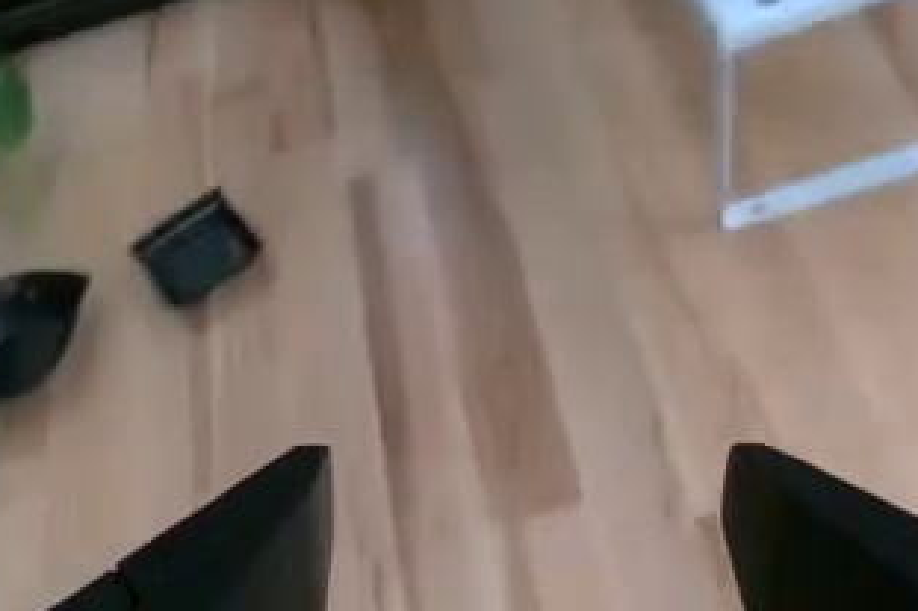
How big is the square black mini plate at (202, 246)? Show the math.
True span ≈ 6.0 cm
Opposite edges: (155, 280), (241, 218)
Span in pixels = √((241 − 155)² + (280 − 218)²) = 106 px
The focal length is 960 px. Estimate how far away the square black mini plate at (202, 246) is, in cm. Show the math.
Depth = focal length × true span ÷ span in pixels = 960 × 6.0 ÷ 106 = 54.3 cm
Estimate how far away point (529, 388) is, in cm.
46.5
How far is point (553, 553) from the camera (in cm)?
41.8
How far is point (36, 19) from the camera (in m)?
0.71
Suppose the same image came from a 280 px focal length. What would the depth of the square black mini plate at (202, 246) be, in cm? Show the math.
Depth = focal length × true span ÷ span in pixels = 280 × 6.0 ÷ 106 = 15.8 cm
